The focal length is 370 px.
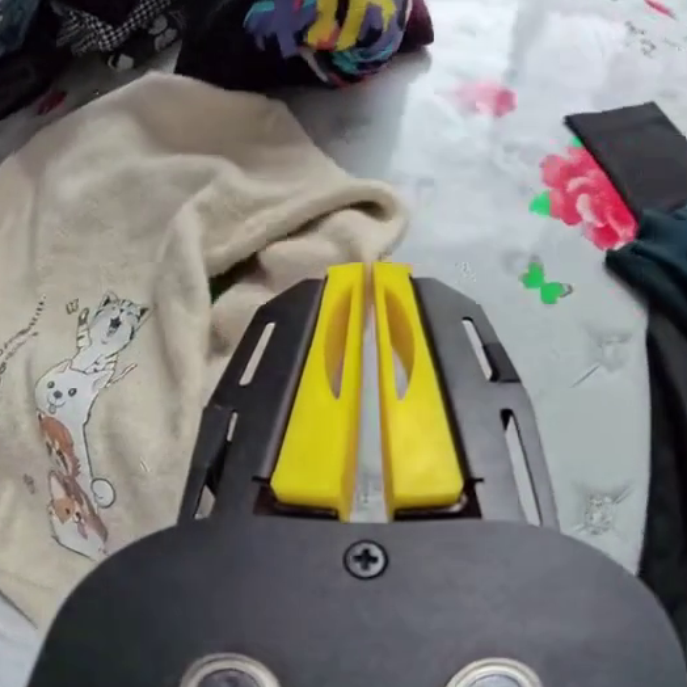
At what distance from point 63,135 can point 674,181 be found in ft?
2.955

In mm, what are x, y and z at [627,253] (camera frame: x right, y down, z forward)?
(309, -84, 320)

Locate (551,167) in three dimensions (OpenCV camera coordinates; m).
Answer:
(0.251, -0.202, 0.363)

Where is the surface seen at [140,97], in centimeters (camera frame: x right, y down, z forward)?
(-28.0, -31.5, 37.7)

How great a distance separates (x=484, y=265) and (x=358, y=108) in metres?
0.261

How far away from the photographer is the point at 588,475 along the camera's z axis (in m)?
0.291

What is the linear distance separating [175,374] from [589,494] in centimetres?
39.4

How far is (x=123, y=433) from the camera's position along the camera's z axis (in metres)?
0.312

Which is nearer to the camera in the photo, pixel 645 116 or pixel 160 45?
pixel 645 116

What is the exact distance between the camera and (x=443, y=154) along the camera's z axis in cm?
37.8

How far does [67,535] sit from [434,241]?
1.598 feet

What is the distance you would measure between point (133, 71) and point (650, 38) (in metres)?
1.073

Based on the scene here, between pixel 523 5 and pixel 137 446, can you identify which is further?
pixel 523 5

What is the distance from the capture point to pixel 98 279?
37.4 centimetres

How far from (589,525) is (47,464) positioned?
53.6 cm

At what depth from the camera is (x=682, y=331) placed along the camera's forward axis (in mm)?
286

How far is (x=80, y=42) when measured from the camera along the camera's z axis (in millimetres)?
424

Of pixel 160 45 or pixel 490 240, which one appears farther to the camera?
pixel 160 45

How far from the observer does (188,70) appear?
353 millimetres

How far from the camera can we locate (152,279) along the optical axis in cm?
35.5

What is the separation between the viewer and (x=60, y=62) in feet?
1.645
